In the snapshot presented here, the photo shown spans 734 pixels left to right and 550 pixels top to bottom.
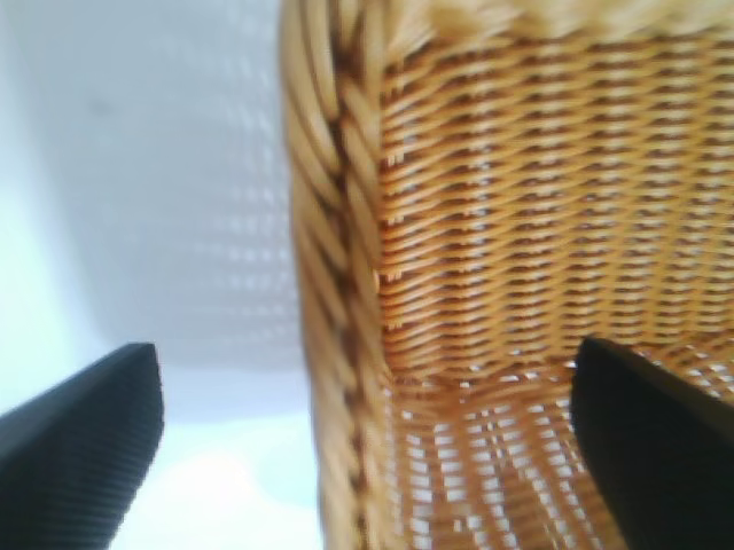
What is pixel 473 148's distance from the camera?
0.643ft

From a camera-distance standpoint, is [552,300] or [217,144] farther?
[552,300]

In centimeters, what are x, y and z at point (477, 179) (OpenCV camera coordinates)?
(3.5, -2.7, 20.0)

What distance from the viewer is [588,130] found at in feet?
0.661

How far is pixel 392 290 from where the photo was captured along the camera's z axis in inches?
8.22

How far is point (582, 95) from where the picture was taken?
0.196 metres

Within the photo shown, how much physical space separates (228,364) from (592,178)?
14.9 cm

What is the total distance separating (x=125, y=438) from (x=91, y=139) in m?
0.108

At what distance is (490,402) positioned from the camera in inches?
9.18

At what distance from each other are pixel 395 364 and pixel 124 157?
11.8 cm

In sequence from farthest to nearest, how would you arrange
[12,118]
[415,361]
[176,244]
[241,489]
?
[241,489], [415,361], [176,244], [12,118]

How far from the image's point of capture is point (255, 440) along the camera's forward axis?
9.52 inches

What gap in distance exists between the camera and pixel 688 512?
8.6 cm

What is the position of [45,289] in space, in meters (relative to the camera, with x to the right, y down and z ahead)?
(-0.108, 0.010, 0.196)

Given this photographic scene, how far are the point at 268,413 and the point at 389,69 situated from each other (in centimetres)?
14.1

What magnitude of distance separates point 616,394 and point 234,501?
194 millimetres

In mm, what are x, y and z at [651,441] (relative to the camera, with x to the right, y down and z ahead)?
(45, 29, 95)

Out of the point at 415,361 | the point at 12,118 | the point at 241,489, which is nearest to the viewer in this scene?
the point at 12,118

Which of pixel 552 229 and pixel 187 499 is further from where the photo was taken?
pixel 187 499

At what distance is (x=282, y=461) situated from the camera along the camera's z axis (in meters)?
0.249

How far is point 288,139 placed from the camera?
0.621 feet

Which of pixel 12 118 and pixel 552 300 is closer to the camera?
pixel 12 118

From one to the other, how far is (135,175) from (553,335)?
16.1 centimetres
